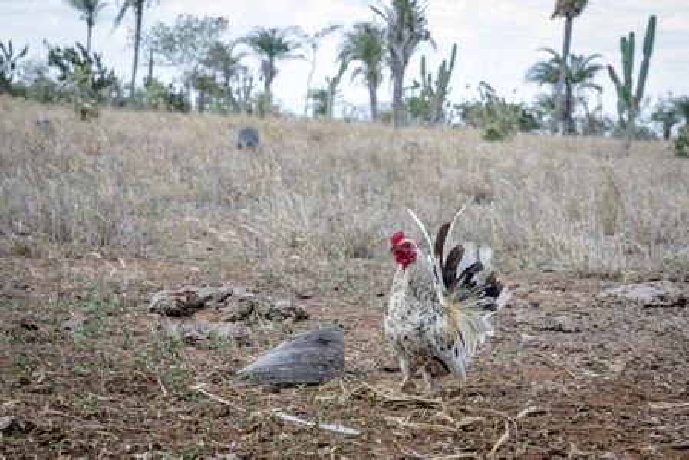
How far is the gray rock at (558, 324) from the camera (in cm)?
383.3
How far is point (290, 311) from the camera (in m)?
3.895
